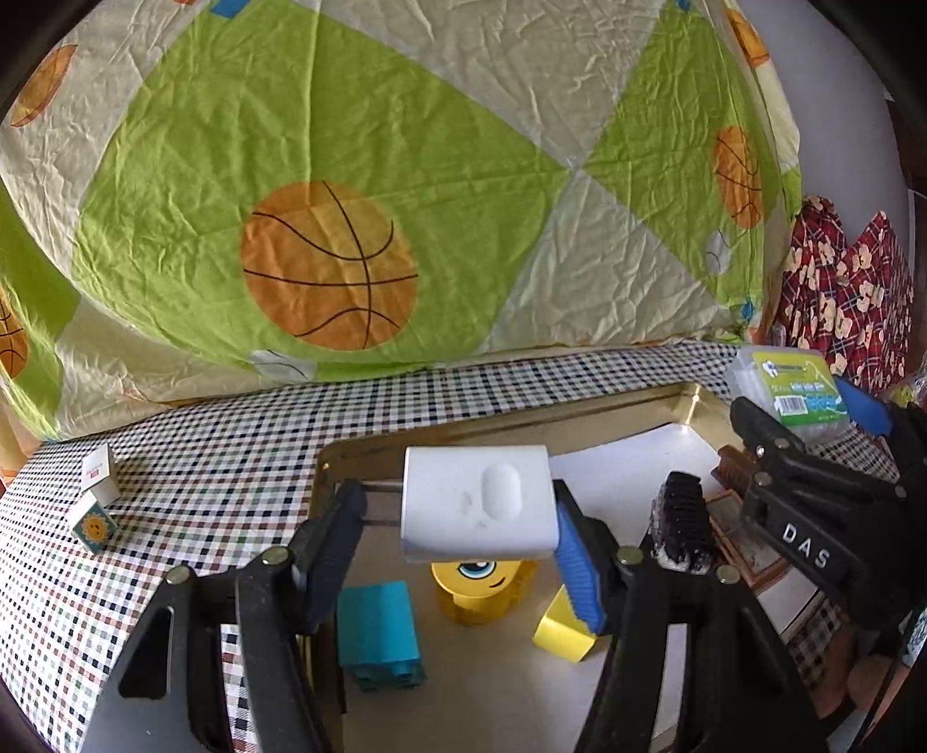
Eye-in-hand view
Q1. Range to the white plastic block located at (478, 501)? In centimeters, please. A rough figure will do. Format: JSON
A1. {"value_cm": 10}

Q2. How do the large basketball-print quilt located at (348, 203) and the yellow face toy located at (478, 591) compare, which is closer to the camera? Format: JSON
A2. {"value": "yellow face toy"}

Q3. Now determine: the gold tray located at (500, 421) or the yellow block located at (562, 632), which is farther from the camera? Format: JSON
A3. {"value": "gold tray"}

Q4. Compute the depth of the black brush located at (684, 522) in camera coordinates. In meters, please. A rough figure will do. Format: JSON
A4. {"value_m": 0.14}

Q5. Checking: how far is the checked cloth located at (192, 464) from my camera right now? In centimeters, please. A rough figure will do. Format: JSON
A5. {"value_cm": 25}

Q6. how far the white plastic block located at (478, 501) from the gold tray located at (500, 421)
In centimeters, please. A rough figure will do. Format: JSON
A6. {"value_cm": 12}

